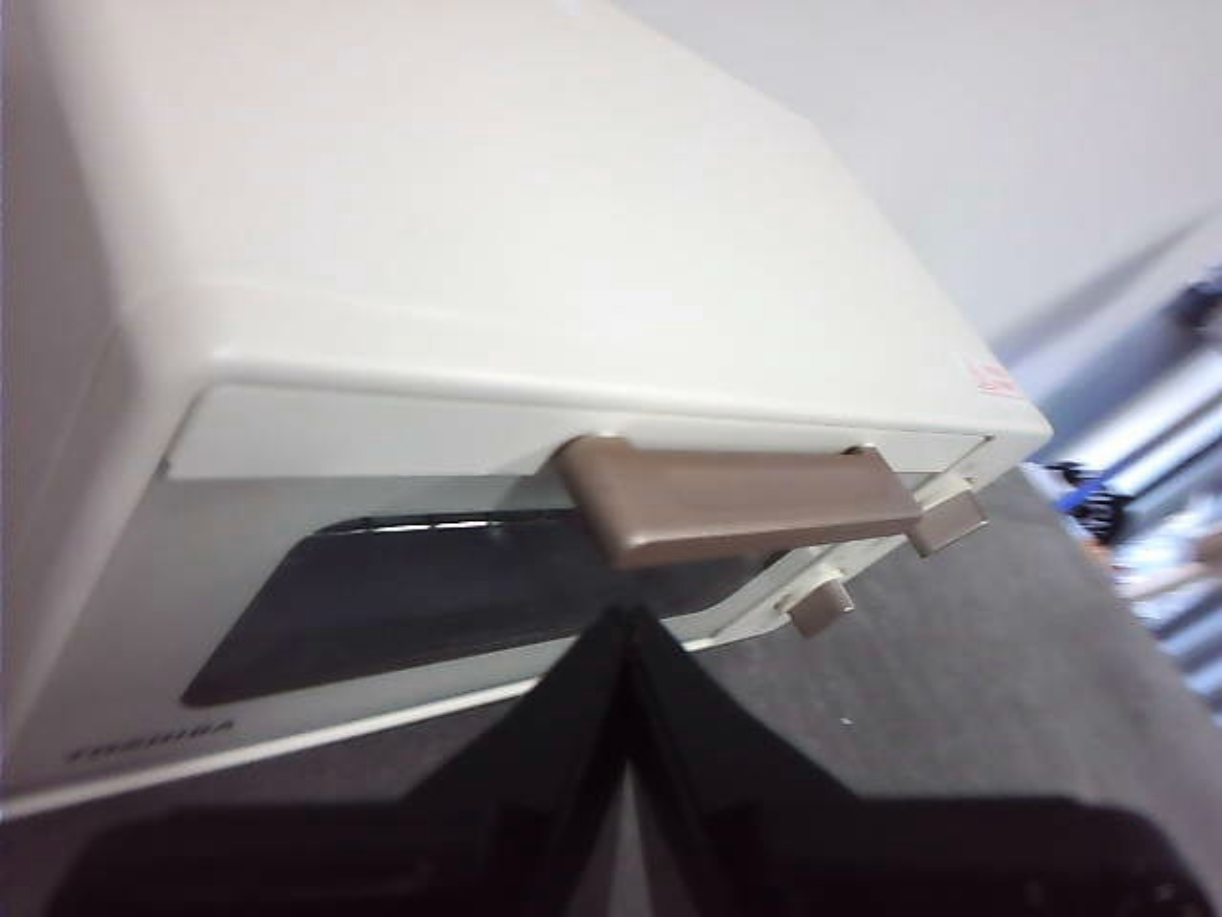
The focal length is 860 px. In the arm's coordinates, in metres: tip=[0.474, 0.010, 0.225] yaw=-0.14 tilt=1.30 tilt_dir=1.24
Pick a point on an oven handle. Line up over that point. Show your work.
Oven handle: at (655, 505)
Going straight down, the gripper lands at: (630, 671)
Error right in the picture ≈ 0.015 m
Error up in the picture ≈ 0.055 m
Picture right, in the arm's axes = (cos(yaw), sin(yaw)) = (cos(-0.14), sin(-0.14)) = (0.990, -0.140)
Picture up, in the arm's axes = (-sin(yaw), cos(yaw)) = (0.140, 0.990)
Move = error right × picture right + error up × picture up = 0.015 × (0.990, -0.140) + 0.055 × (0.140, 0.990) = (0.023, 0.052) m
Target = tip + move = (0.474, 0.010) + (0.023, 0.052) = (0.497, 0.062) m
Length of the move = √(0.023² + 0.052²) = 0.057 m
Lined up already (within 0.02 m)? 0.057 ≥ 0.02, so no
